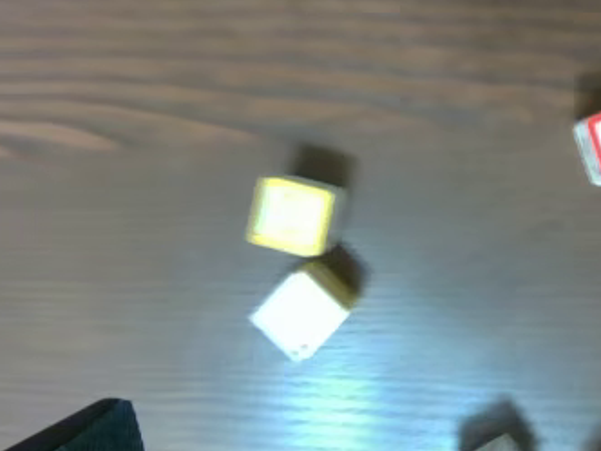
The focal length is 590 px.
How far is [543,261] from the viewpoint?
0.262 meters

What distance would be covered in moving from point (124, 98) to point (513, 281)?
0.697 feet

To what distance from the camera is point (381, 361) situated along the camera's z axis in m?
0.289

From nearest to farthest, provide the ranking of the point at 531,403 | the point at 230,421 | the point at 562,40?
the point at 562,40 → the point at 531,403 → the point at 230,421

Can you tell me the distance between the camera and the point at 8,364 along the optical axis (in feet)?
1.141

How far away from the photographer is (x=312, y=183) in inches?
10.41

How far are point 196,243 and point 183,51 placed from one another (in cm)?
9.5

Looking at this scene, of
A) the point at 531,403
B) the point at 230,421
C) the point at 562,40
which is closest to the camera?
the point at 562,40

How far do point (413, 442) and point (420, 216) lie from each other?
0.373 ft

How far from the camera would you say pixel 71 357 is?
0.337 metres

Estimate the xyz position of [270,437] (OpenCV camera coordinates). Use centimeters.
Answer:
(-1.4, 10.9, 31.0)

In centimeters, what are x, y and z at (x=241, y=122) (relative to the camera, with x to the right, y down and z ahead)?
(-2.7, -5.0, 29.7)

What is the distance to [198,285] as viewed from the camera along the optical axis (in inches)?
12.28

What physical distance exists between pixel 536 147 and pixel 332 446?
180 mm

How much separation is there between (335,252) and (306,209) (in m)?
0.039

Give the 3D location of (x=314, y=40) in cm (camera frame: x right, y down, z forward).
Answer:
(0.7, -8.8, 28.3)

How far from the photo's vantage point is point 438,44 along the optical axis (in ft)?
0.872

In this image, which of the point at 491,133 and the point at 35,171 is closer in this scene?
the point at 491,133

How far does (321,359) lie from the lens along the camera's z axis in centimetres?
29.8

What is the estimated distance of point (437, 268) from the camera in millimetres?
277

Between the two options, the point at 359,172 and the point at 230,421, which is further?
the point at 230,421

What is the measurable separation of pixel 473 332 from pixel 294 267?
0.093m
